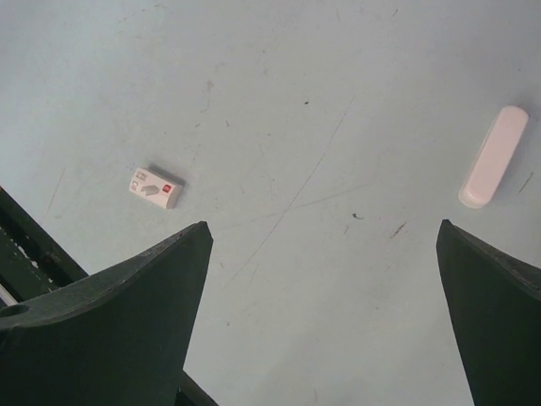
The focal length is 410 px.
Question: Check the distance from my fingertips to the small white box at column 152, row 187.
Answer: Around 37.0 cm.

